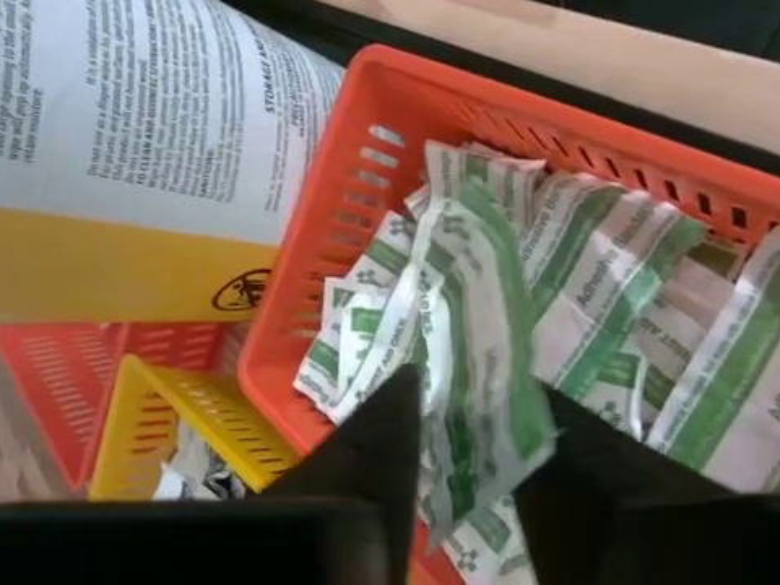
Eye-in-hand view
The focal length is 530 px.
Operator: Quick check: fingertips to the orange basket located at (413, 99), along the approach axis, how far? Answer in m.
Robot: Roughly 0.064 m
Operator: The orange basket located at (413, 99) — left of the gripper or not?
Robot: Yes
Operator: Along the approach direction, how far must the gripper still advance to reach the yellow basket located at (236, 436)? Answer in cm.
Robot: Roughly 5.9 cm
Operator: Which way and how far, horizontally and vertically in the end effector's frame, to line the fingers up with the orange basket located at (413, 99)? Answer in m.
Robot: Left: 0.010 m, up: 0.055 m
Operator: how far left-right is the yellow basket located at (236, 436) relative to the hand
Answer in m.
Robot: Left: 0.073 m
